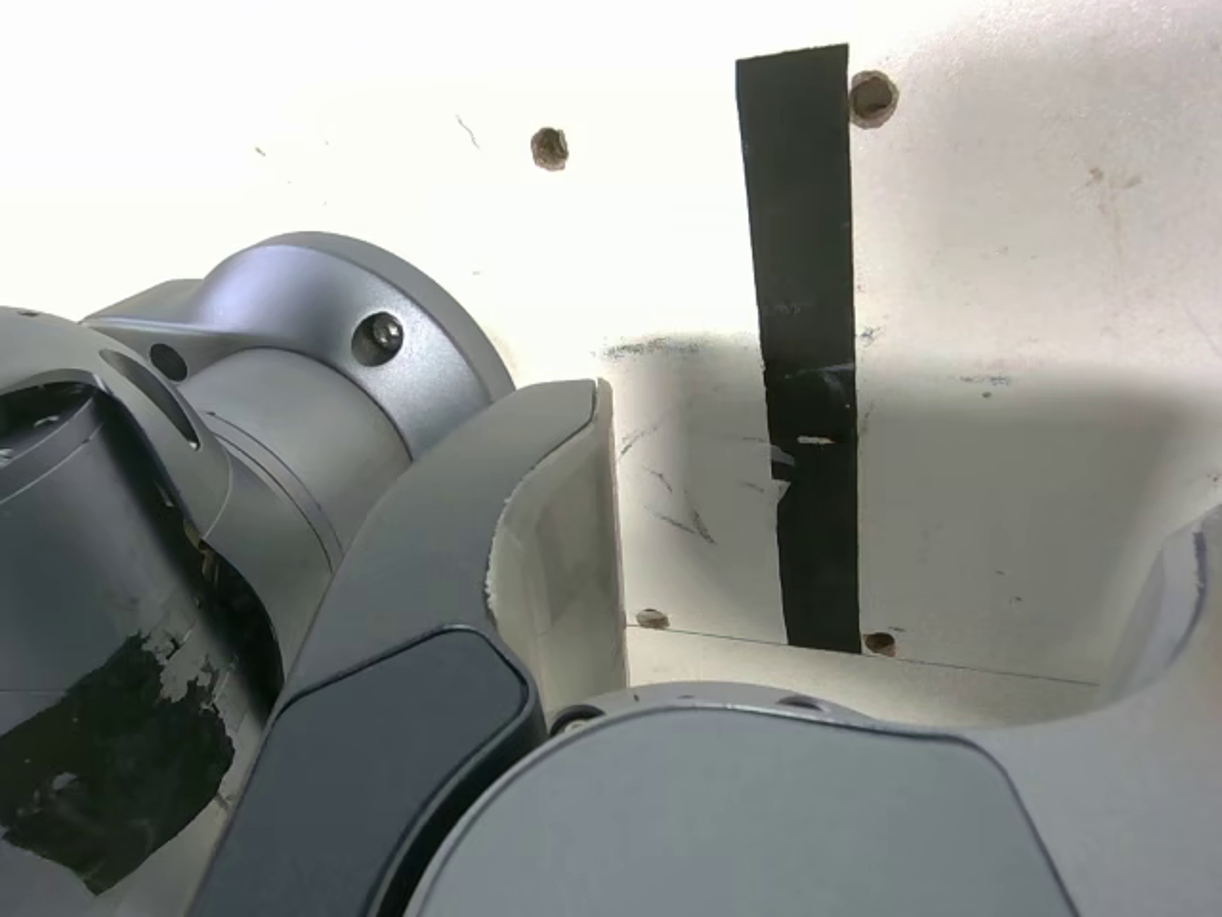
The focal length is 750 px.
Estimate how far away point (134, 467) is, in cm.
12.4
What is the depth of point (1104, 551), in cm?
16.5
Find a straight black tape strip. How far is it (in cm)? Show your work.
Position in the image: (808, 344)
Edge pixels: (761, 351), (854, 348)
Size in pixels = √((854 - 761)² + (351 - 348)²) = 93 px
True size ≈ 2.0 cm
Depth = focal length × true size / size in pixels = 750 × 2.0 / 93 = 16.1 cm
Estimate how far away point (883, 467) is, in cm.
17.2
